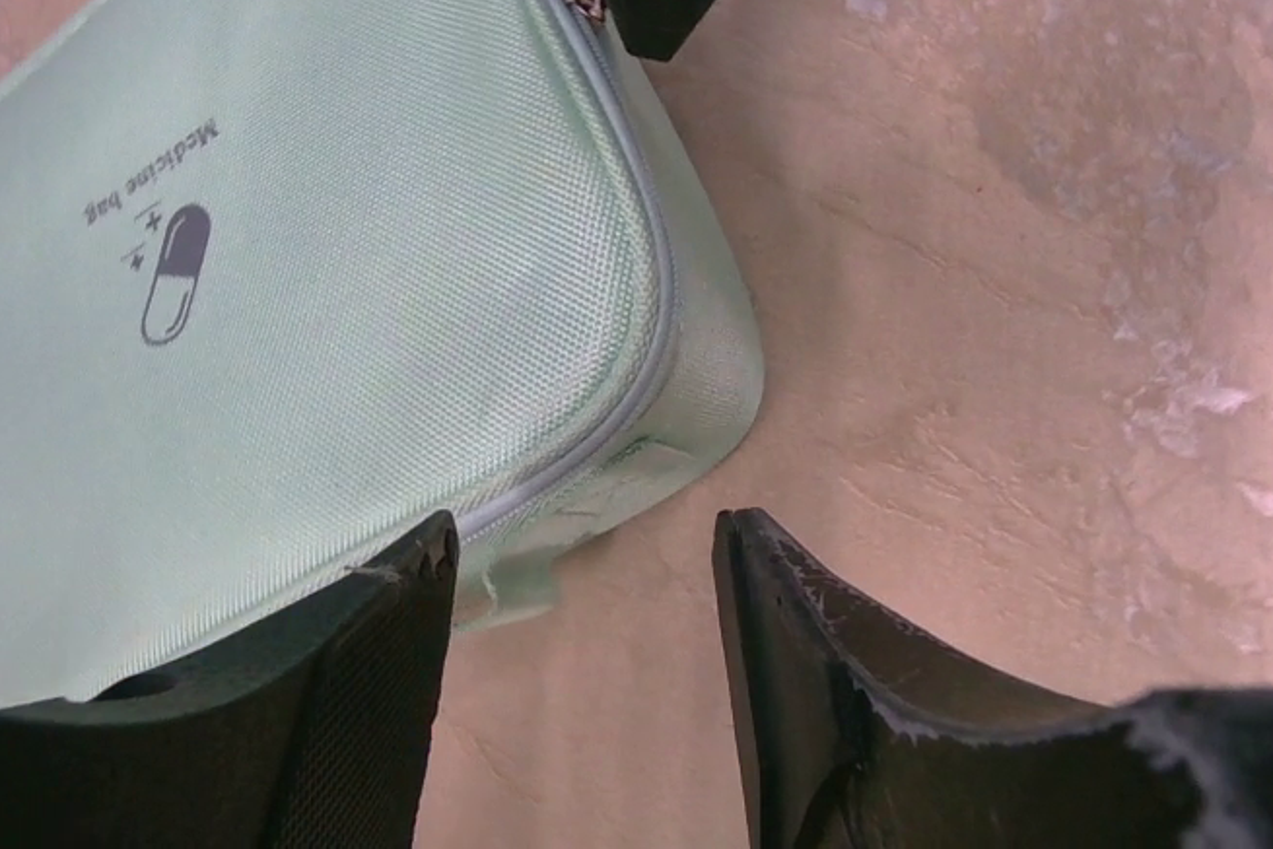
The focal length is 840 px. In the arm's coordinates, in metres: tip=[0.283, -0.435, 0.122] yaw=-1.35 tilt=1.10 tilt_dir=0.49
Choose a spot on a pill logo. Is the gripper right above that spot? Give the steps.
Pill logo: pixel (177, 267)
Where the gripper would land: (783, 544)
Offset right in the image ≈ -0.138 m
Offset up in the image ≈ 0.073 m
Image right, in the arm's axes = (cos(yaw), sin(yaw)) = (cos(-1.35), sin(-1.35)) = (0.219, -0.976)
Image up, in the arm's axes = (-sin(yaw), cos(yaw)) = (0.976, 0.219)
Move = offset right × image right + offset up × image up = -0.138 × (0.219, -0.976) + 0.073 × (0.976, 0.219) = (0.041, 0.151) m
New position = tip + move = (0.283, -0.435) + (0.041, 0.151) = (0.324, -0.284) m
Distance to move = √(0.041² + 0.151²) = 0.156 m
Lined up (within 0.02 m)? 0.156 ≥ 0.02, so no
